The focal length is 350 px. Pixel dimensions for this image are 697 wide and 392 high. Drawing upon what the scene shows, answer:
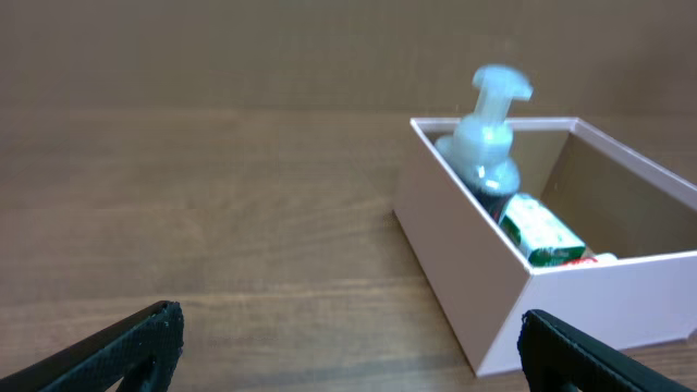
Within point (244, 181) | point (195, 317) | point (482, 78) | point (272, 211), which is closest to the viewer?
point (482, 78)

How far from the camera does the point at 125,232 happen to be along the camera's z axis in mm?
320

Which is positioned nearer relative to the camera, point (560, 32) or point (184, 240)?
point (184, 240)

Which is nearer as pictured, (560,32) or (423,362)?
(423,362)

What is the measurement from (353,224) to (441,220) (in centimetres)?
10.8

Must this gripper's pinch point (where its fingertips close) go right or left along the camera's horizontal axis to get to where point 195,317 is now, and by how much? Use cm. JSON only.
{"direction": "left", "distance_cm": 11.1}

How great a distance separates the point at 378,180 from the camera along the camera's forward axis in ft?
1.39

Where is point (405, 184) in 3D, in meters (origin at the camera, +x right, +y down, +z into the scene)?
(0.054, -0.013, 0.340)

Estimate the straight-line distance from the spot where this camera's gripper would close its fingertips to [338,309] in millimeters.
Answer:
185

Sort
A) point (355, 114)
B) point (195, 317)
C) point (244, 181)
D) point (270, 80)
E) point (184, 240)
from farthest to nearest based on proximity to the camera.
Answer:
point (355, 114)
point (270, 80)
point (244, 181)
point (184, 240)
point (195, 317)

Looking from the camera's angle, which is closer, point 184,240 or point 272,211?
point 184,240

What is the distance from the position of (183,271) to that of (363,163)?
0.813ft

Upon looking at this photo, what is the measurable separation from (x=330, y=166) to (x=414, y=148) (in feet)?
0.49

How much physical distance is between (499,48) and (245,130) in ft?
1.39

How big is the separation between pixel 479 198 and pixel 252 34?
407 mm

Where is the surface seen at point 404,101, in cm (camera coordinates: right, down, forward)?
(9.4, -16.3, 60.3)

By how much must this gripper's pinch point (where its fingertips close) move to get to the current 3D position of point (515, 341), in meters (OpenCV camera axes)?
(0.104, 0.055, 0.122)

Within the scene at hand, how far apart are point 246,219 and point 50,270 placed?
0.518ft

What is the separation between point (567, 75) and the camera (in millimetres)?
620

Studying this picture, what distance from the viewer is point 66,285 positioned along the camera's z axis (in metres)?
0.27

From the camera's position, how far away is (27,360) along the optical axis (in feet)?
0.73

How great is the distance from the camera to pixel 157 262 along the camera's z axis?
294 mm

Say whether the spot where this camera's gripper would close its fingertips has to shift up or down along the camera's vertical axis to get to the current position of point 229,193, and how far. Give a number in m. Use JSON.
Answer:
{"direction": "up", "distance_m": 0.038}

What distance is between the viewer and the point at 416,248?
32.3cm

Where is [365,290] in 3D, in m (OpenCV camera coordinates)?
(0.013, 0.075, 0.289)

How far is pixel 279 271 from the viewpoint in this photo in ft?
0.98

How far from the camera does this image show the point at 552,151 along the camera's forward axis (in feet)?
1.19
